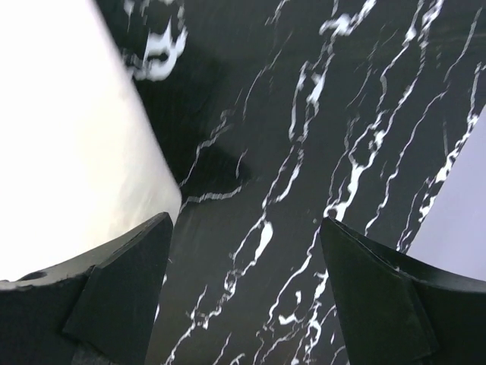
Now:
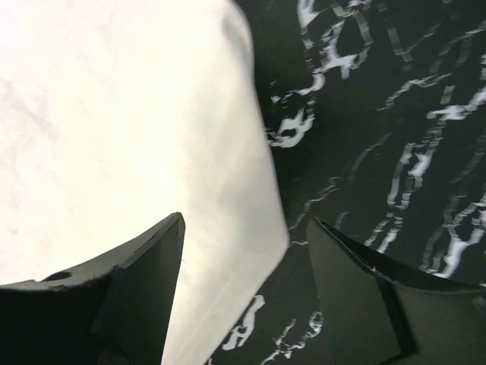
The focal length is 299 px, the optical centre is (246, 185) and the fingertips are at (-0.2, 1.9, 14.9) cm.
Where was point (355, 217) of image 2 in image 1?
[255, 157]
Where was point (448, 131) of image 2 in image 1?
[338, 47]
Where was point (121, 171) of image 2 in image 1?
out of view
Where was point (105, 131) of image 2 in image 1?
out of view
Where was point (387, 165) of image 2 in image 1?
[282, 92]
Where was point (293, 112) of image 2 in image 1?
[161, 29]
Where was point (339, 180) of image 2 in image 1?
[229, 116]
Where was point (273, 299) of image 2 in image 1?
[179, 270]
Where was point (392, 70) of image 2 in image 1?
out of view
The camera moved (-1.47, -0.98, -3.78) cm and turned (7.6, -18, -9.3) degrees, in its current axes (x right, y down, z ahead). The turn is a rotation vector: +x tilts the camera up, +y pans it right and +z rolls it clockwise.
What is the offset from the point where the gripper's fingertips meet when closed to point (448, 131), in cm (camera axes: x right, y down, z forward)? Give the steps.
Same point in image 1: (338, 47)
Lens distortion: small
Without the rotation = (338, 47) rotated by (-7.6, 18, 9.3) degrees = (469, 100)
Shift in y = 100 − 131 = -31 px
Pixels from centre = 100 − 185 = -85 px
Depth = (focal length × move down − pixels from centre × move ahead) / shift = (299 × (-0.98) − (-85) × (-3.78)) / (-31) = (-293.02 − 321.3) / (-31) = -614.32 / (-31) = 19.8 cm
Right of the camera ≈ 13.6 cm
Down from the camera ≈ -3.6 cm
Offset = (right, down, depth) − fingertips = (13.6, -3.6, 19.8) − (-0.2, 1.9, 14.9) = (13.8, -5.5, 4.9) cm
Would closing now pinch that exact spot? no
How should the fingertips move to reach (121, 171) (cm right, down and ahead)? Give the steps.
Same point in image 1: out of view, so can't triangulate
Estimated depth ≈ 19.3 cm
Right of the camera = (x − centre x) × depth / focal length = (121 − 246) × 19.3 / 299 = -8.1 cm
Down from the camera = (y − centre y) × depth / focal length = (171 − 185) × 19.3 / 299 = -0.9 cm
Offset = (right, down, depth) − fingertips = (-8.1, -0.9, 19.3) − (-0.2, 1.9, 14.9) = (-7.9, -2.8, 4.4) cm
Would closing now pinch that exact spot? no
